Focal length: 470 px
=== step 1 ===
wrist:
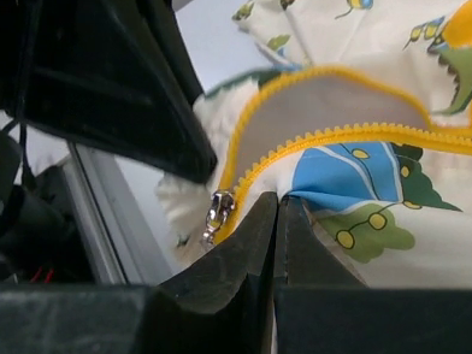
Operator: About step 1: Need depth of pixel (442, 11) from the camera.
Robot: About 0.390 m.
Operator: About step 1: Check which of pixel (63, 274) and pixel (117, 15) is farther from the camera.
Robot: Pixel (63, 274).
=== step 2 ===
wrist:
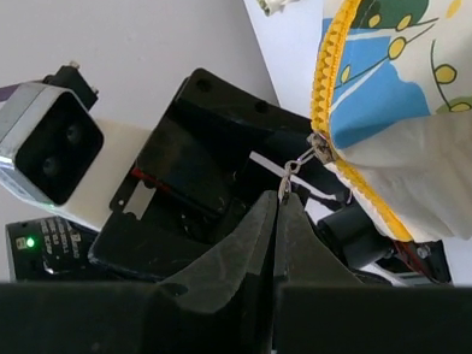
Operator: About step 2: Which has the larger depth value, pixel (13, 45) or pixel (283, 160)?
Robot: Pixel (13, 45).
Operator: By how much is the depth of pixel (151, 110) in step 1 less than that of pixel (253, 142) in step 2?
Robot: 0.055 m.
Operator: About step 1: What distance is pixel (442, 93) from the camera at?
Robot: About 0.290 m.
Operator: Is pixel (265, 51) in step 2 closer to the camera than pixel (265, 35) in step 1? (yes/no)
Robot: No.
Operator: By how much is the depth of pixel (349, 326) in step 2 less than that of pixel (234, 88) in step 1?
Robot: 0.148 m.
